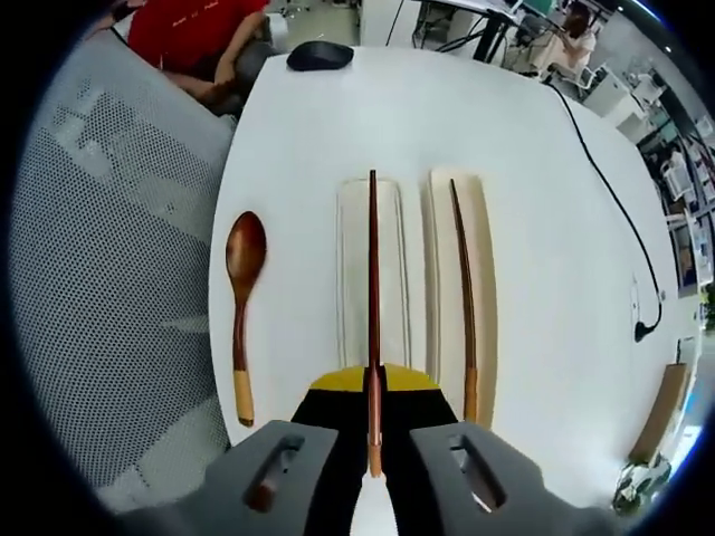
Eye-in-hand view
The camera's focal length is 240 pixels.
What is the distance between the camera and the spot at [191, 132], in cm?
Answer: The depth of the spot at [191, 132] is 16.8 centimetres.
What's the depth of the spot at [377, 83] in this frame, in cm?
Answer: Seen from the camera, the spot at [377, 83] lies at a depth of 25.0 centimetres.
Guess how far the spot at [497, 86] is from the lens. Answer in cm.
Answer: From the viewpoint of this photo, the spot at [497, 86] is 27.3 centimetres away.
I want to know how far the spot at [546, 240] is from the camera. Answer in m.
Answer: From the viewpoint of this photo, the spot at [546, 240] is 0.208 metres away.
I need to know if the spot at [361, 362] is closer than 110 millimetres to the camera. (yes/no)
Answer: no
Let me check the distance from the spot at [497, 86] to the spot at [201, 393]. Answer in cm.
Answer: In the real scene, the spot at [497, 86] and the spot at [201, 393] are separated by 58.1 centimetres, point to point.
